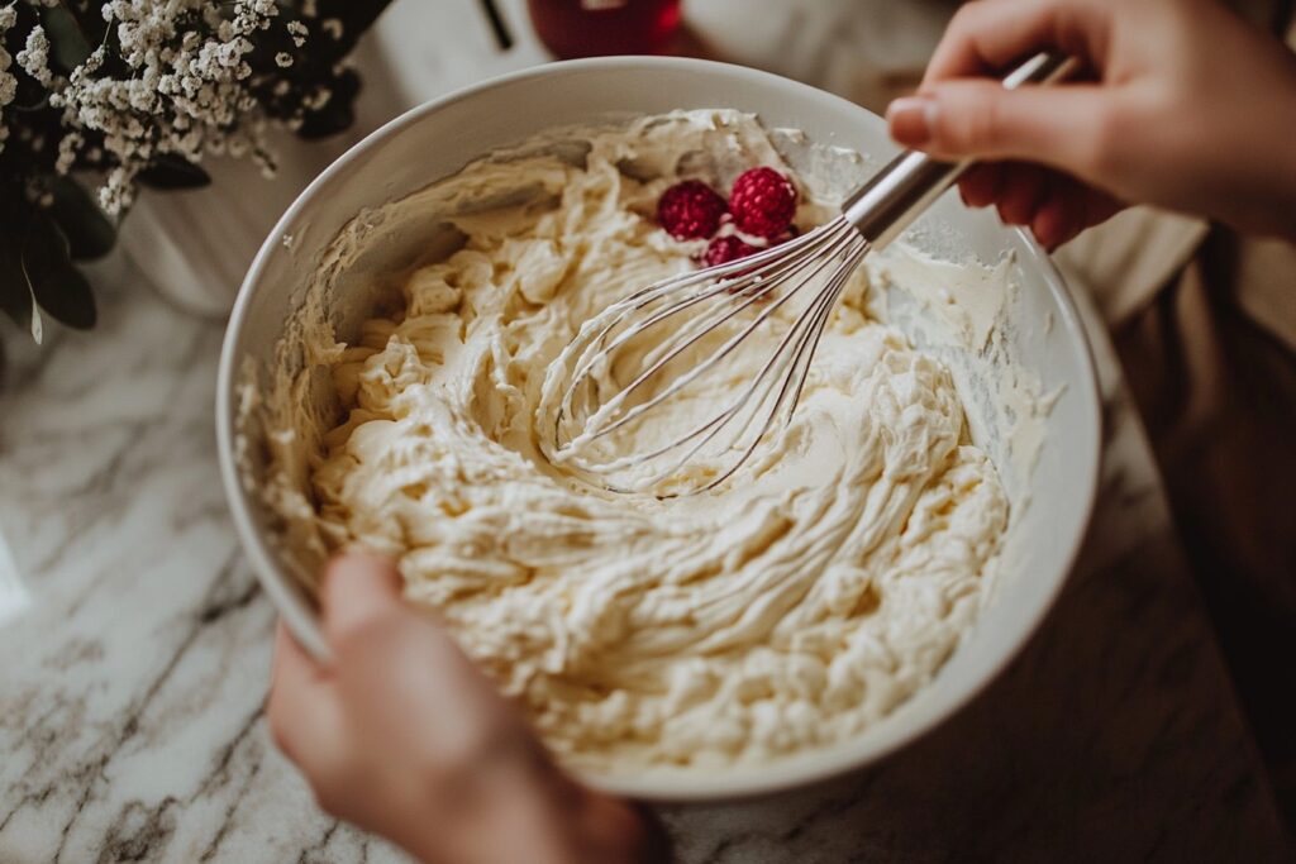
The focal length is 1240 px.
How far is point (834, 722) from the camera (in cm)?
34.1
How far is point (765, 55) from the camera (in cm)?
52.3
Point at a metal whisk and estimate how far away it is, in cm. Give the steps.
Position in the image: (718, 340)
Endpoints: (567, 466), (1068, 61)
Size in pixels = √((1068 − 567)² + (466 − 61)²) = 644 px
Actual size ≈ 21.7 cm
Distance from the camera = focal length × actual size ÷ size in pixels = 1240 × 21.7 ÷ 644 = 41.8 cm
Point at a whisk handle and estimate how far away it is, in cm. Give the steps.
Position in the image: (927, 171)
Endpoints: (859, 228), (1065, 55)
Size in pixels = √((1065 − 859)² + (228 − 55)²) = 269 px
Actual size ≈ 7.7 cm
Distance from the camera = focal length × actual size ÷ size in pixels = 1240 × 7.7 ÷ 269 = 35.5 cm
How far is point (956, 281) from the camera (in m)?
0.41
